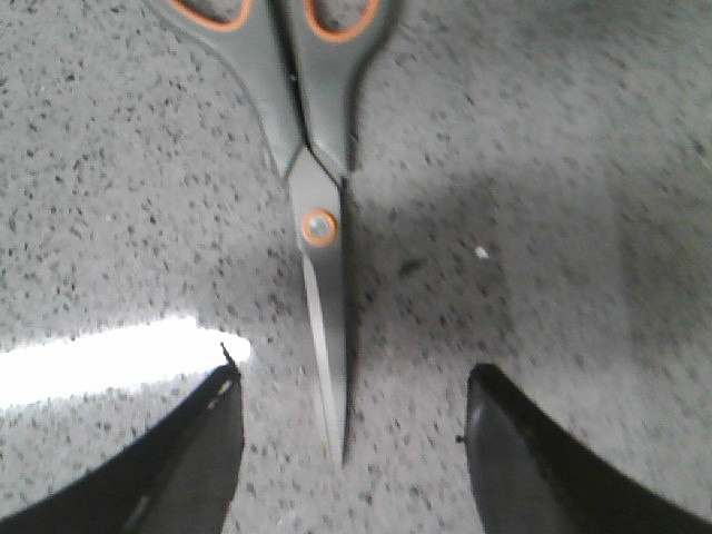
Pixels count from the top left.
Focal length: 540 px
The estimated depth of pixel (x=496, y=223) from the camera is 0.174 m.
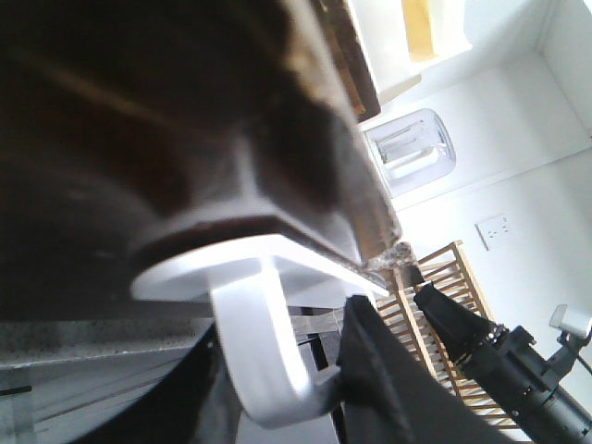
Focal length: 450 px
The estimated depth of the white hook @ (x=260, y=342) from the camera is 0.089 m.
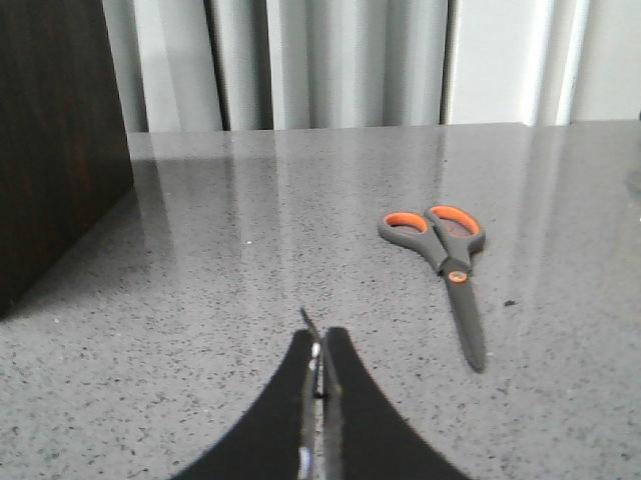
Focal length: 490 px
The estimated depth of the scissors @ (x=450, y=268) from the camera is 0.316 m.
